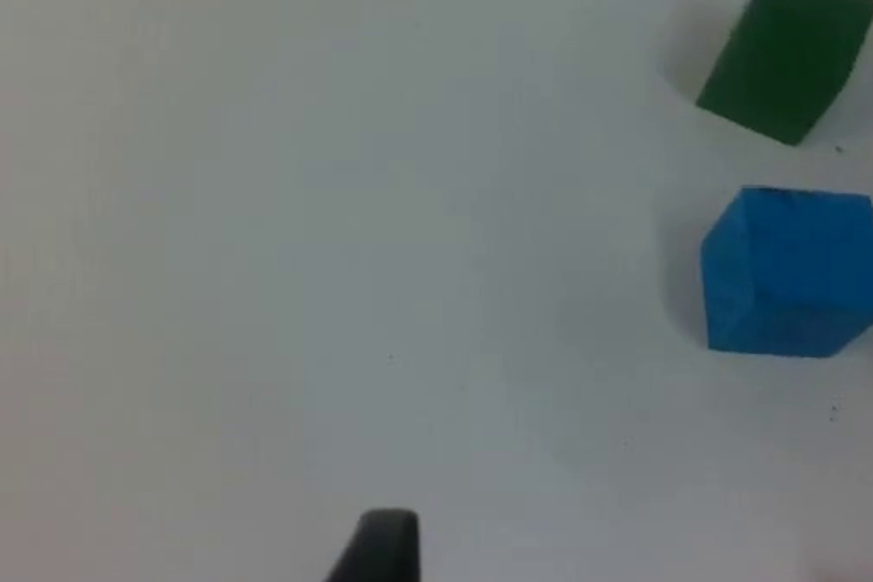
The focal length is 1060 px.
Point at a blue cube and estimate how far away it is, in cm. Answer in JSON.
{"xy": [792, 273], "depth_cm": 39.1}
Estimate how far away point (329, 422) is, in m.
0.40
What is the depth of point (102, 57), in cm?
46.0
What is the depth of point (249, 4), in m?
0.48
